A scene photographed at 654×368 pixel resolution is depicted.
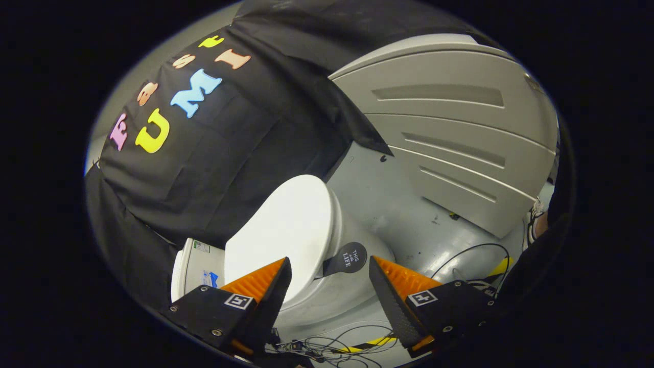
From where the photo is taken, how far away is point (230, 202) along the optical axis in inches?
38.89

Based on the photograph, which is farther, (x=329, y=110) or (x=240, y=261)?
(x=329, y=110)

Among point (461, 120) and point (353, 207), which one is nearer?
point (461, 120)

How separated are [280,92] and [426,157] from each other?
41.63 inches

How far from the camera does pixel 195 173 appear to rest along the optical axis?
2.713ft

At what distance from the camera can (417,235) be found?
49.0cm

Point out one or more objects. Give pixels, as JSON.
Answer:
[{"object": "grey ribbed panel", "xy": [460, 138]}, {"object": "closed white toilet lid", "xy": [286, 230]}, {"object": "dark round lid handle", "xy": [347, 258]}]

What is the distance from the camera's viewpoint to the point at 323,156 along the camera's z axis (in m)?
1.195

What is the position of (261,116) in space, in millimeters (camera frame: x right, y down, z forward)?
(-452, -546, 902)

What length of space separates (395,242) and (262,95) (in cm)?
118.4

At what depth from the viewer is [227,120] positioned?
817mm

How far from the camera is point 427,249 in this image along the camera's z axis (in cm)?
43.8

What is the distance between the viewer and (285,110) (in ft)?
3.126

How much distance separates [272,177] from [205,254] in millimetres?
769

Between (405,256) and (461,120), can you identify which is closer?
(461,120)

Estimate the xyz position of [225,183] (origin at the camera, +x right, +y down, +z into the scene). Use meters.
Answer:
(-0.702, -0.058, 0.938)

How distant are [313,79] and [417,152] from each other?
96.5 cm

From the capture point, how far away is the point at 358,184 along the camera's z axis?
832 mm
